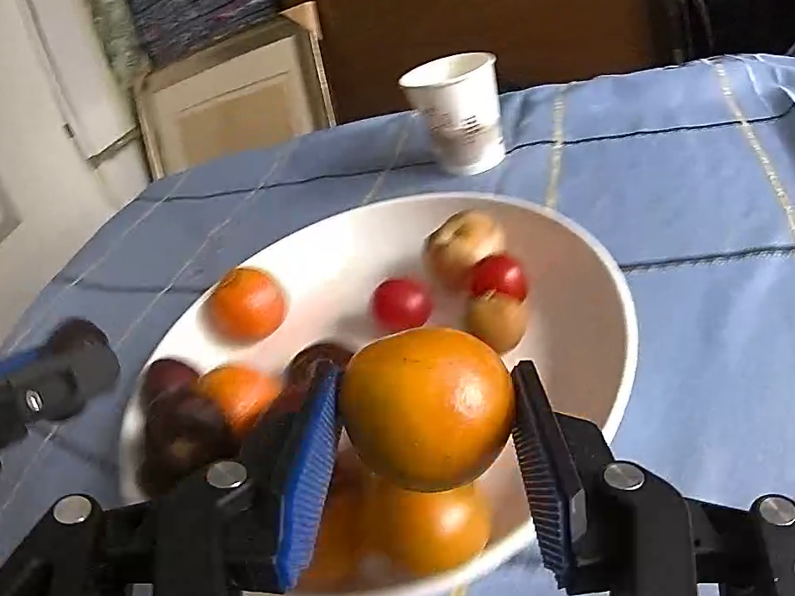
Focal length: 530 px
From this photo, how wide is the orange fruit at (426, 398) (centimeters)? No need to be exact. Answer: 4 cm
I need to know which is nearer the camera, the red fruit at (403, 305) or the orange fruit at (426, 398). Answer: the orange fruit
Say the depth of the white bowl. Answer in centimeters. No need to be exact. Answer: 23 cm
